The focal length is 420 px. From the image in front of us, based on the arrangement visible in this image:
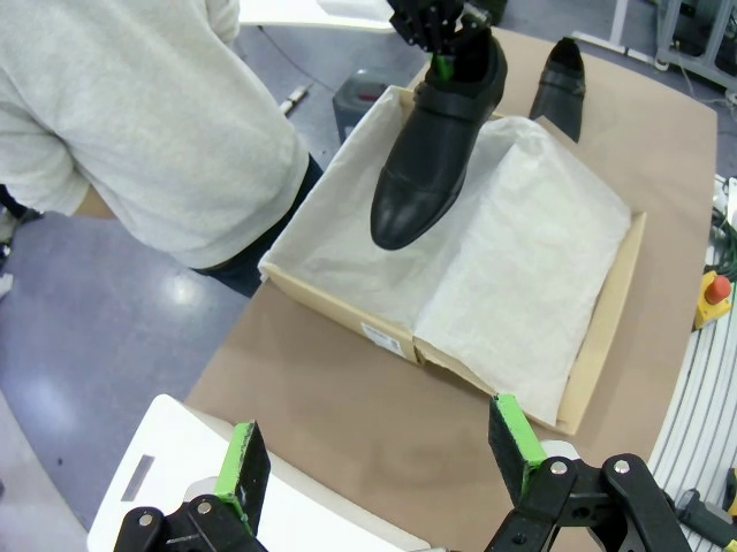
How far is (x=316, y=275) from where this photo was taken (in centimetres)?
59.5

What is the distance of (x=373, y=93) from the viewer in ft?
4.680

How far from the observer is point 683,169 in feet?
1.839

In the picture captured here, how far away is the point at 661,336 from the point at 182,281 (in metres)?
1.880

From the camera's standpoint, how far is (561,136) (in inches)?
20.69

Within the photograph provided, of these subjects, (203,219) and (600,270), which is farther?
(203,219)

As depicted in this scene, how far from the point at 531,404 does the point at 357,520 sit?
0.230 metres

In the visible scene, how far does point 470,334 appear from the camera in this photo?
436mm

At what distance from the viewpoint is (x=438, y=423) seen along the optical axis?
0.493m

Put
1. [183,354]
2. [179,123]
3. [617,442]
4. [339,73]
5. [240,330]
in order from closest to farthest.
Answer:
[617,442]
[179,123]
[240,330]
[183,354]
[339,73]

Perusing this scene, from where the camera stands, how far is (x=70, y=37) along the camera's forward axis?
32.2 cm

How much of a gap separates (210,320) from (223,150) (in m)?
1.303

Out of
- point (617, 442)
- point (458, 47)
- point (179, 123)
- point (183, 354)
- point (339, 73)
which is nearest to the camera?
point (458, 47)

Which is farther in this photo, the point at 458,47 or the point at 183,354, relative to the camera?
the point at 183,354

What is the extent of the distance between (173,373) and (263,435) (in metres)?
1.352

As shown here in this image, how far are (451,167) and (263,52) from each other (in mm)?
2537

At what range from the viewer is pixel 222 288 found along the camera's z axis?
177.8 cm

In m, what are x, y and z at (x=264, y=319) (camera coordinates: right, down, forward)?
(-0.154, 0.053, 0.599)

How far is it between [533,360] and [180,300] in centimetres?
172.0

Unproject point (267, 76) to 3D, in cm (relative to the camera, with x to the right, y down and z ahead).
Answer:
(-60.8, -123.3, 224.3)

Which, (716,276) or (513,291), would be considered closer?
(513,291)

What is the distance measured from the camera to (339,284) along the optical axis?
59.7cm

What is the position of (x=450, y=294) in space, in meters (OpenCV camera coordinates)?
(0.085, 0.013, 0.436)
